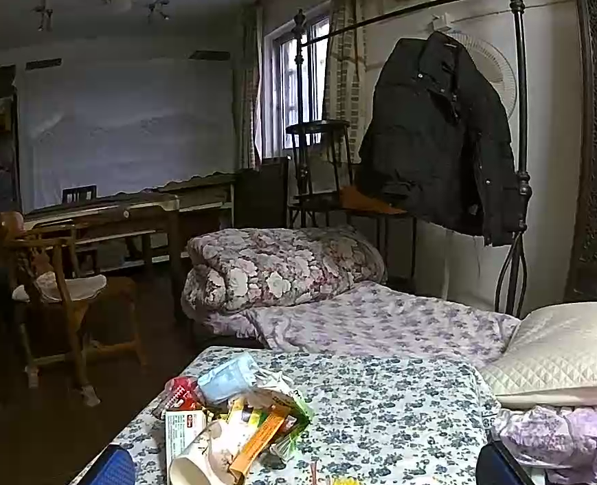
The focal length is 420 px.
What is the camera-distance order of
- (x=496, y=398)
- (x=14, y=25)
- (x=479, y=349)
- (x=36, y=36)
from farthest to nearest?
(x=36, y=36)
(x=14, y=25)
(x=479, y=349)
(x=496, y=398)

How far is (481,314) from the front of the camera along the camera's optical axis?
4.562ft

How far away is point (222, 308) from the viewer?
159.7 cm

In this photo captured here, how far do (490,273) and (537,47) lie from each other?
3.351ft

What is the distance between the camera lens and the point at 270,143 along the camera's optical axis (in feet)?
11.618

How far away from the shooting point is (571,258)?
1.251m

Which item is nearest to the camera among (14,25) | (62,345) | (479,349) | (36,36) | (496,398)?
(496,398)

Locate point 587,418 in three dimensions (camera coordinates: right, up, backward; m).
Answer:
(0.503, -0.277, -0.559)

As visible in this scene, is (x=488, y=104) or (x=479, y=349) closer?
(x=479, y=349)

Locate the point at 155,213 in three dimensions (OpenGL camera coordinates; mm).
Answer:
(-757, 172, -2180)

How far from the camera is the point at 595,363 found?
0.628 meters

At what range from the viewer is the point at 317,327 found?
1364 mm

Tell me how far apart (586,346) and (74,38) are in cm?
406.0

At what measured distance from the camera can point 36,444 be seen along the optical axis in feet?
3.809

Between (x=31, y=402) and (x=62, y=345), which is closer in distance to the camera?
(x=31, y=402)

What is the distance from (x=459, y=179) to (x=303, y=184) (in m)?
1.321

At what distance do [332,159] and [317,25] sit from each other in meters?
1.046

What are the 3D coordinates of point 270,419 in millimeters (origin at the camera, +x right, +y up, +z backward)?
(-33, -200, -452)

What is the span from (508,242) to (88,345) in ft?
6.135

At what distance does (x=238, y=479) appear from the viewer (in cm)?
39.1

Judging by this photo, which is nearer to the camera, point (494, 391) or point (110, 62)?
point (494, 391)

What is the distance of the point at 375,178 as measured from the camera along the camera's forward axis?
133.0cm

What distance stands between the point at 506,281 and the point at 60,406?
1881 millimetres
